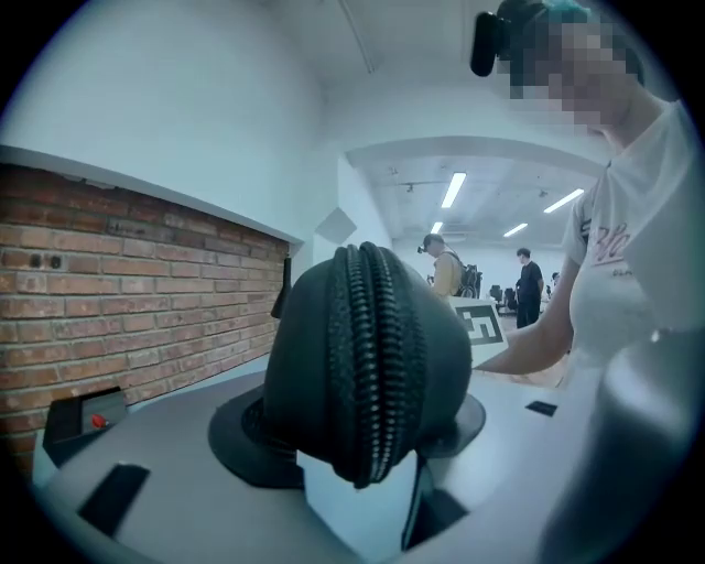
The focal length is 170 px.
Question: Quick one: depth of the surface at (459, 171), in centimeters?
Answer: 169.4

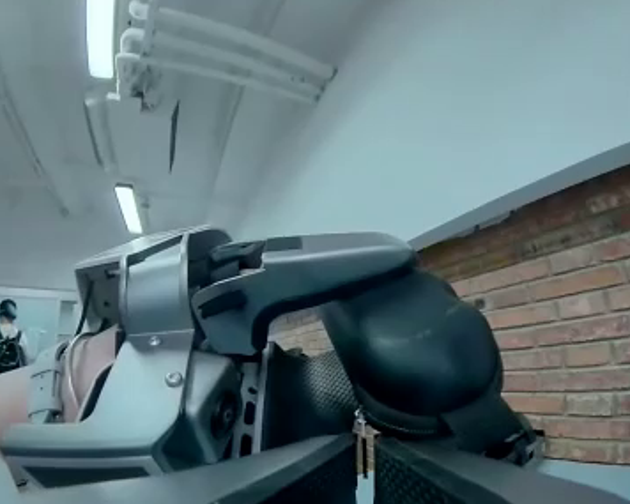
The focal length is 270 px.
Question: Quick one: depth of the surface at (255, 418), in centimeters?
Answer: 11.5

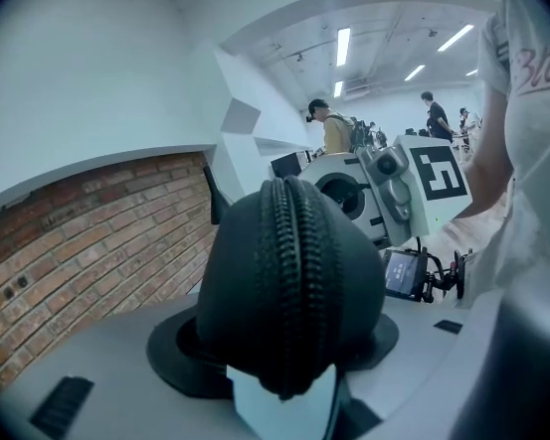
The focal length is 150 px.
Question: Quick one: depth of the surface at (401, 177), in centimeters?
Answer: 10.9

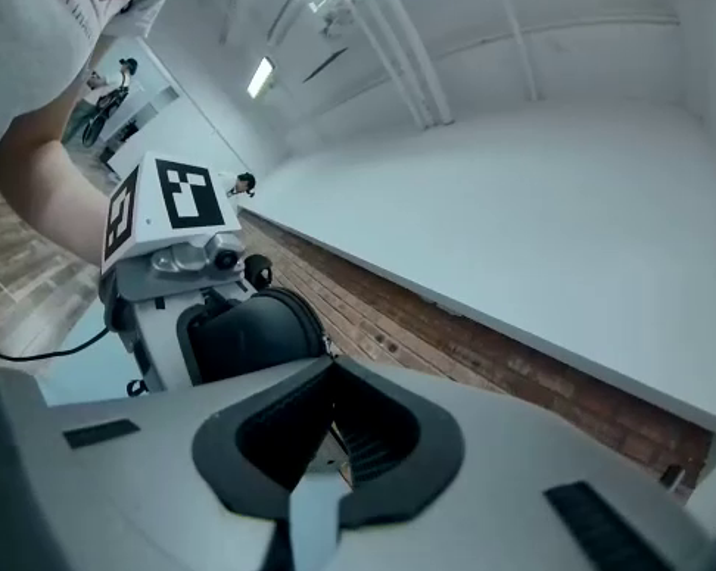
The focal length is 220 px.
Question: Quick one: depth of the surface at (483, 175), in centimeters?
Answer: 98.1

